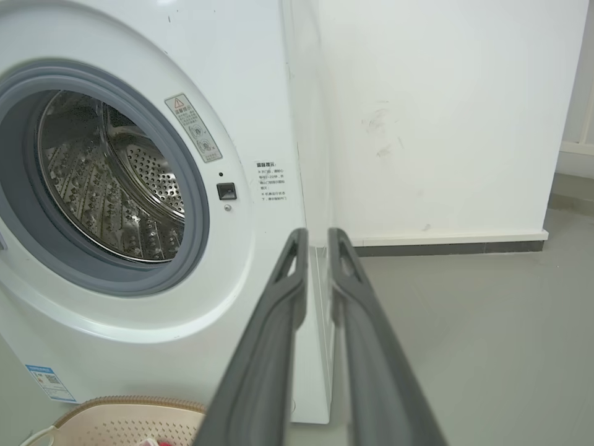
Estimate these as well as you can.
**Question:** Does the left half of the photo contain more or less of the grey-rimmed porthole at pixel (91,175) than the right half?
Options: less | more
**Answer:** more

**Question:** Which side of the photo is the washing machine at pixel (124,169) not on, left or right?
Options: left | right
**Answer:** right

